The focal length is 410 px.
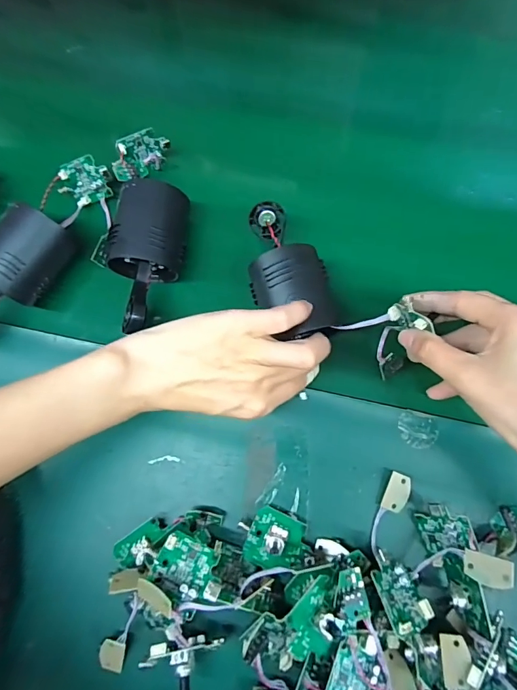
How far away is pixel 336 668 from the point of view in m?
0.247

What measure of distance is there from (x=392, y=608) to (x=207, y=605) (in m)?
0.107

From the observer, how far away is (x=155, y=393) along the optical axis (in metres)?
0.251

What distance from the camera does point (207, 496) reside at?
305mm

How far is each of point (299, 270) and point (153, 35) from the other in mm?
531

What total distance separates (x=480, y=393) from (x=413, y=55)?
0.561 m

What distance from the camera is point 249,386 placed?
246 mm

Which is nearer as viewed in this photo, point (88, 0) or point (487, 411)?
point (487, 411)

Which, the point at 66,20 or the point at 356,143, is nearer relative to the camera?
the point at 66,20

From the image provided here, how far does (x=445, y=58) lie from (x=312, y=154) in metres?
0.265

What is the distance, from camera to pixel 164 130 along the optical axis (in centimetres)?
71.8

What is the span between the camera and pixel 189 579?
0.254 meters

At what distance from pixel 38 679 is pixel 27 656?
0.057 feet

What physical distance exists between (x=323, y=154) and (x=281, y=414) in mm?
608

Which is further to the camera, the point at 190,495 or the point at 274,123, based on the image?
the point at 274,123

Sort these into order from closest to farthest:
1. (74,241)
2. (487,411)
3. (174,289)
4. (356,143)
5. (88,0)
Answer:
(487,411) → (74,241) → (88,0) → (356,143) → (174,289)

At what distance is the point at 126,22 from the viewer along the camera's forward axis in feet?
1.835

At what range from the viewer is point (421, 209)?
0.817 metres

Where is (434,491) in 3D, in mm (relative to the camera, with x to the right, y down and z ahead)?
(127, 104, 295)

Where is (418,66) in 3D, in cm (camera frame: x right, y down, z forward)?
(23.8, -41.3, 56.4)

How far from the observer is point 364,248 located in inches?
33.74

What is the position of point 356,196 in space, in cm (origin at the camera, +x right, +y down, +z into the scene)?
(20.5, -30.8, 81.0)

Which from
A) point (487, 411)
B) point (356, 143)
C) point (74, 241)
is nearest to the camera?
point (487, 411)
